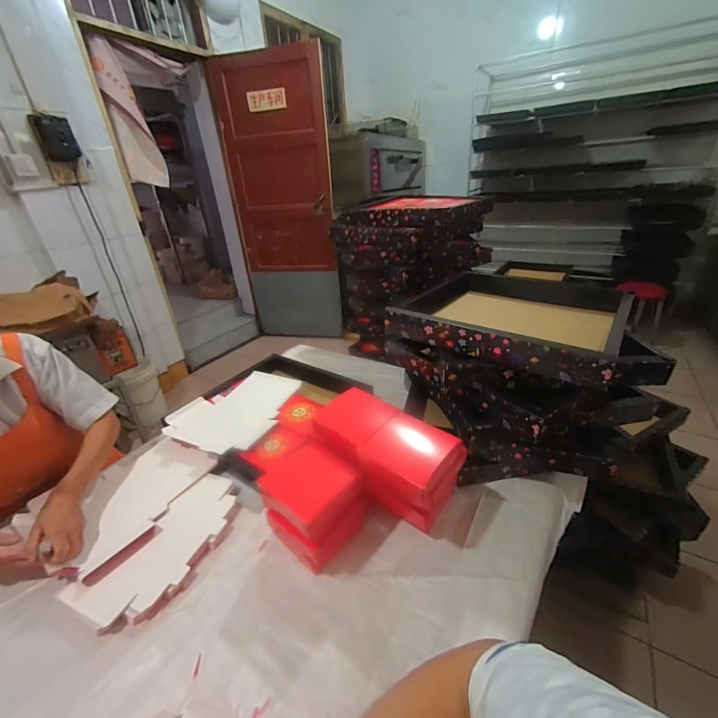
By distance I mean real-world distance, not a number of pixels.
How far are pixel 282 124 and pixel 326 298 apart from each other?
118.8 centimetres

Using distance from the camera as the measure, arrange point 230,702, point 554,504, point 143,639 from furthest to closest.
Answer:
point 554,504 → point 143,639 → point 230,702

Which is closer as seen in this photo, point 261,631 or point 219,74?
point 261,631

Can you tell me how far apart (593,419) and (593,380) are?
0.692ft

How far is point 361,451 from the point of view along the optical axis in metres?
0.585

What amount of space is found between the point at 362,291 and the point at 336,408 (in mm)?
661

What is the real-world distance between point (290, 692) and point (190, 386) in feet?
8.055

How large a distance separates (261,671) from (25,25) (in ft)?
7.450

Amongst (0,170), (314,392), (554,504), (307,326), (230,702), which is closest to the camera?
(230,702)

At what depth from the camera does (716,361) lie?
1.715 metres

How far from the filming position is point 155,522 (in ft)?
2.233

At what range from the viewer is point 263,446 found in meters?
0.826

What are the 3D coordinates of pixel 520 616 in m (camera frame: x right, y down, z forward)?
(0.240, 0.382, 0.505)

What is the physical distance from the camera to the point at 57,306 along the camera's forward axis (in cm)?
147.8

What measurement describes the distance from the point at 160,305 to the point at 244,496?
1.963 meters

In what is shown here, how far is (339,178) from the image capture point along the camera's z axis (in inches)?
95.34

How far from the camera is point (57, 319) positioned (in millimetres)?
1415

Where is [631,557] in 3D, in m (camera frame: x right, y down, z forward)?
(0.843, 0.614, 1.051)

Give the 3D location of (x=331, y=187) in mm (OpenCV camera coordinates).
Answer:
(-186, -1167, 2310)

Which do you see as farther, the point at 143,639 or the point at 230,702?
the point at 143,639

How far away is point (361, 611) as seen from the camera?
542mm

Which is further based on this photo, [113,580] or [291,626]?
[113,580]

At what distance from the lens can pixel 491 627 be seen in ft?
1.628
